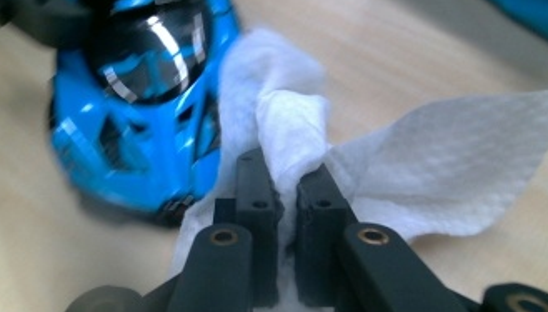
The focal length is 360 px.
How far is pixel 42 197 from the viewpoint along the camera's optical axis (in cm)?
11.7

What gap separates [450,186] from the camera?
95mm

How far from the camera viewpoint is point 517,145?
3.58 inches

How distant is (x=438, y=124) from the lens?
0.300ft

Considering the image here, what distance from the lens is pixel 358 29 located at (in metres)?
0.148

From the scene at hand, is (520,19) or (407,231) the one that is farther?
(520,19)

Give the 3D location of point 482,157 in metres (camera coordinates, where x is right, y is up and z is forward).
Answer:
(0.051, 0.000, 0.092)

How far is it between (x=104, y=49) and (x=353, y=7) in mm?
101

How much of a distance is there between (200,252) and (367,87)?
0.316ft

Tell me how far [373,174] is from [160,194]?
0.057m

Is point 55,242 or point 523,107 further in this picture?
point 55,242

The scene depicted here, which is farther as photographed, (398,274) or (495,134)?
(495,134)

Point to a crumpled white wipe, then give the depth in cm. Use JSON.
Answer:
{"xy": [442, 159], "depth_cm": 9.3}

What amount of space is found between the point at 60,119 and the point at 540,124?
0.124m

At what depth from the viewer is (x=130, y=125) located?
10.2 centimetres

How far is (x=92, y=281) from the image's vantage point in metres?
0.105

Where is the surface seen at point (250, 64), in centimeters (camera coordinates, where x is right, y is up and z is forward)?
(-0.6, 2.4, 9.6)

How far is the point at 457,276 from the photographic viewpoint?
10.5cm
